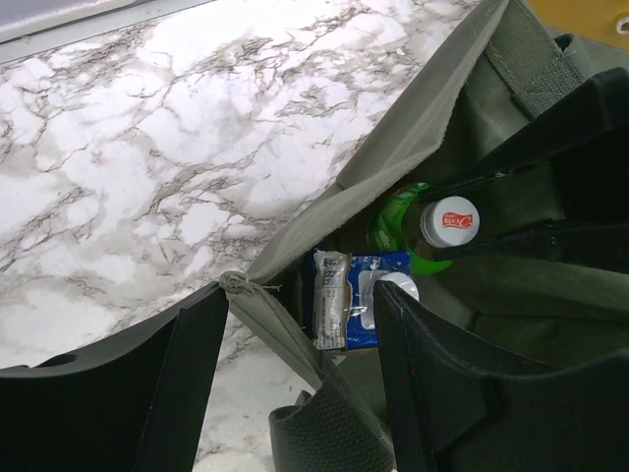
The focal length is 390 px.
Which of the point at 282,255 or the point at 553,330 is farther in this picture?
the point at 553,330

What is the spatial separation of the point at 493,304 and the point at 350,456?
33.2 cm

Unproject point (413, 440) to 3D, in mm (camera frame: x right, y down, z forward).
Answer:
(23, 47, 91)

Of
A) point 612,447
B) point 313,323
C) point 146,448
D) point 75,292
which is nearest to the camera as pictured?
point 612,447

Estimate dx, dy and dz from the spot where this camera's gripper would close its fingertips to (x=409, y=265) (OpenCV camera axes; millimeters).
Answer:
(63, -3, 85)

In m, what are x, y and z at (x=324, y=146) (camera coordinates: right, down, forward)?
(0.008, -0.117, 0.474)

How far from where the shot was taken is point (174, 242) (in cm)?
42.7

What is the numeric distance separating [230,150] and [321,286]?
28.5cm

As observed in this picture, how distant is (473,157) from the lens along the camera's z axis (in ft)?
0.871

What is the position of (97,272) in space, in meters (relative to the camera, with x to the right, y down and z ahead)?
(-0.236, 0.034, 0.409)

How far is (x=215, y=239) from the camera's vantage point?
0.436 meters

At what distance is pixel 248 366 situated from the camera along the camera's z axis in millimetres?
424

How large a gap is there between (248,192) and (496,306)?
11.92 inches

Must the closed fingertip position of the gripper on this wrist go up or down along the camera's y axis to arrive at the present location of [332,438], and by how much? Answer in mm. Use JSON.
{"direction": "down", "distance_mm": 49}

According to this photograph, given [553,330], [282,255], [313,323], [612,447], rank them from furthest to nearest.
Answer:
[553,330]
[313,323]
[282,255]
[612,447]

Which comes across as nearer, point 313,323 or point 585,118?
point 585,118

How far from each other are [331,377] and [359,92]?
0.429 meters

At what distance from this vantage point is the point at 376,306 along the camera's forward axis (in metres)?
0.141

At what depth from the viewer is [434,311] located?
45.1 centimetres

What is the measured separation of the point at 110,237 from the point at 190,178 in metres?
0.107

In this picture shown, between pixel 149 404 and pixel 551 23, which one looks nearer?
pixel 149 404

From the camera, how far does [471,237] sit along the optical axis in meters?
0.233

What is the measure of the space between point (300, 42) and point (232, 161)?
0.181m

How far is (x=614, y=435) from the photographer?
3.5 centimetres

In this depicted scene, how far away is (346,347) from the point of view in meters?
0.216

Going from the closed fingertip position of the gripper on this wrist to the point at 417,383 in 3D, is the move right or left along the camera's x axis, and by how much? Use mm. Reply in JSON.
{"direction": "right", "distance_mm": 30}

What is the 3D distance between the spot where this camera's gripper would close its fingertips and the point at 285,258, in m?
0.013
